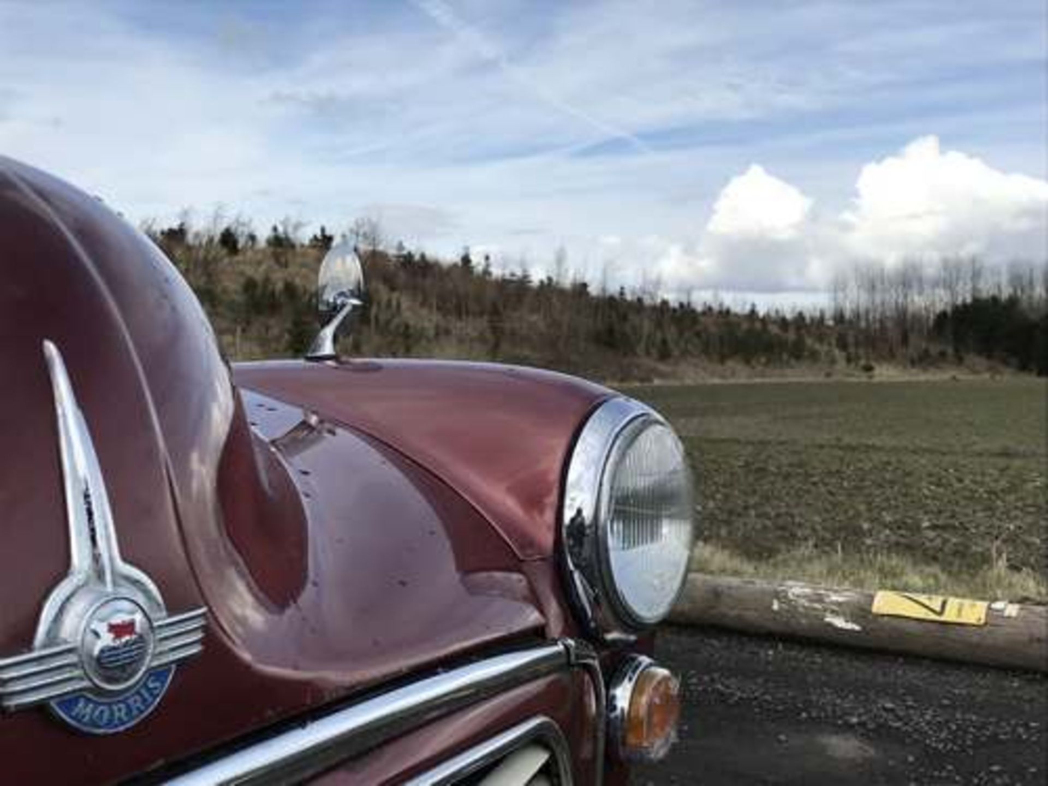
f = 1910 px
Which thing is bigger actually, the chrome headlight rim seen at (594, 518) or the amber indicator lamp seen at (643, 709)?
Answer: the chrome headlight rim
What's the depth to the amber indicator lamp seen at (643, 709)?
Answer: about 1.81 m
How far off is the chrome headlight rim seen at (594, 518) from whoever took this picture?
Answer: about 1.76 m
